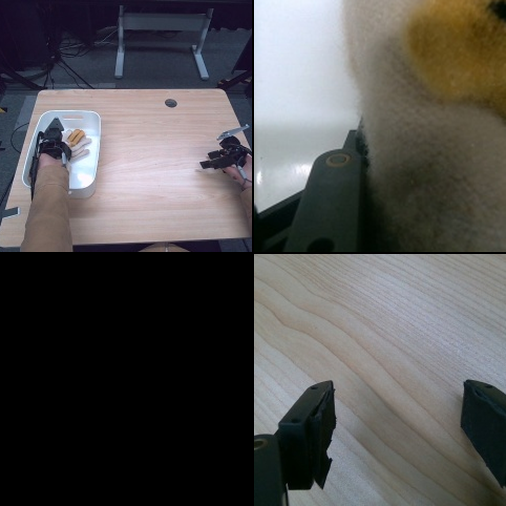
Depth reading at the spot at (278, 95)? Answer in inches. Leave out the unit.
4.9
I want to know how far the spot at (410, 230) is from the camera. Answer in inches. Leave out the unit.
2.6
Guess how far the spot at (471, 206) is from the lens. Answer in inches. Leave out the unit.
2.4
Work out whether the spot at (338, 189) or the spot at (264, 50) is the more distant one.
spot at (264, 50)
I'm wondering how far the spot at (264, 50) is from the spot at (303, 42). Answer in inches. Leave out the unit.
0.6
